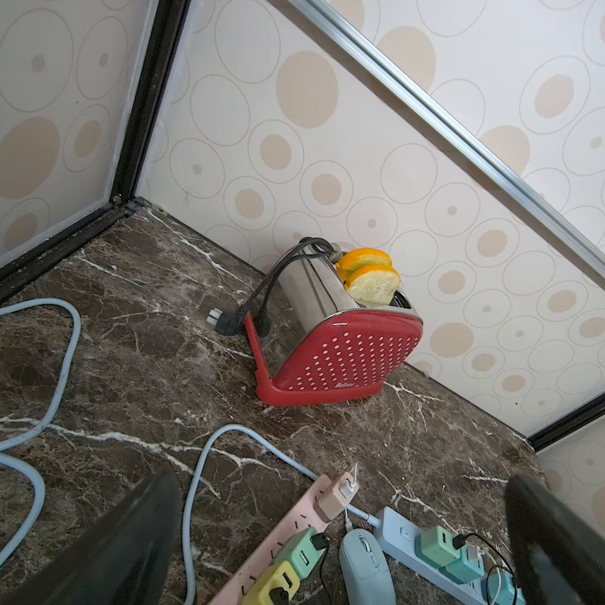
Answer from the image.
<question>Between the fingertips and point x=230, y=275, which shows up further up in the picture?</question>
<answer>Point x=230, y=275 is further up in the picture.</answer>
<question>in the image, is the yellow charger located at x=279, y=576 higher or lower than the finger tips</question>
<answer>The yellow charger located at x=279, y=576 is lower in the image.</answer>
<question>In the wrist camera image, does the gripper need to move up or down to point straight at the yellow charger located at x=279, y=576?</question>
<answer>Down from the camera's view.</answer>
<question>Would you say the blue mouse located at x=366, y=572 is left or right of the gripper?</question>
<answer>From what I can see, right.</answer>
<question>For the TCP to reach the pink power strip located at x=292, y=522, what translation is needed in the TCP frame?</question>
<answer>That's 2 inches left, 12 inches down and 7 inches forward.</answer>
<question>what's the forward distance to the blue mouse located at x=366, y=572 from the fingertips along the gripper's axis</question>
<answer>6 inches along the approach axis.</answer>
